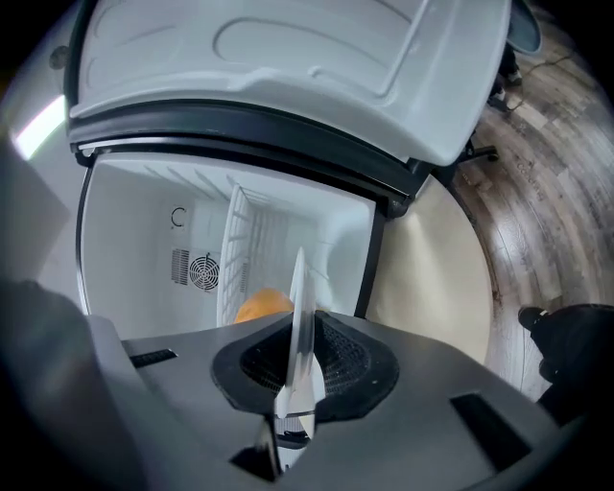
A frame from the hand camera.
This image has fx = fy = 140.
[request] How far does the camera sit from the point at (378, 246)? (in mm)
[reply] Looking through the camera, the point at (378, 246) is about 185 mm away.
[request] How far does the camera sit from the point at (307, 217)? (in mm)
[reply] Looking through the camera, the point at (307, 217) is about 315 mm away.
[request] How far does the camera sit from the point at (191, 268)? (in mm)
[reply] Looking through the camera, the point at (191, 268) is about 291 mm away.
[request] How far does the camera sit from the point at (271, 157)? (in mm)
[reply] Looking through the camera, the point at (271, 157) is about 109 mm away.
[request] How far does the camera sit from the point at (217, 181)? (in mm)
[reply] Looking through the camera, the point at (217, 181) is about 164 mm away.
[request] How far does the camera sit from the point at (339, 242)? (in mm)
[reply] Looking through the camera, the point at (339, 242) is about 226 mm away.
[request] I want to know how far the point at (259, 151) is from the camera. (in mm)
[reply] Looking through the camera, the point at (259, 151) is about 103 mm away.
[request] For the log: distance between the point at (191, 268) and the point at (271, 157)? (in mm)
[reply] A string stretched from the point at (191, 268) to the point at (271, 157) would measure 338 mm.
